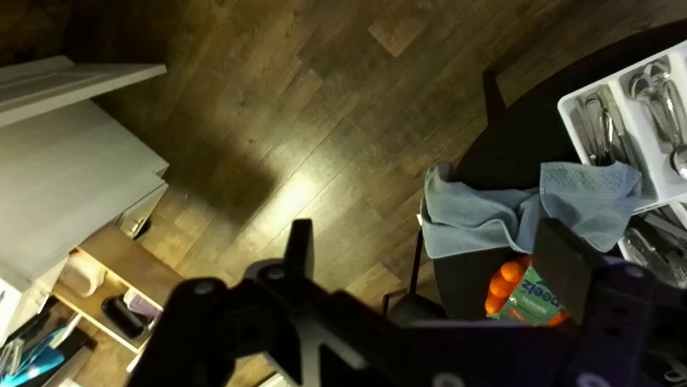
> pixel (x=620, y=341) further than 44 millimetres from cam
Yes
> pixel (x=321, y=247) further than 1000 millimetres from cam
Yes
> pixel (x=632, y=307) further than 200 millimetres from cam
No
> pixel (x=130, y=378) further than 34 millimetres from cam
Yes
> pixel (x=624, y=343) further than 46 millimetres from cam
Yes
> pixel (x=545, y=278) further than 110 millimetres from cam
Yes
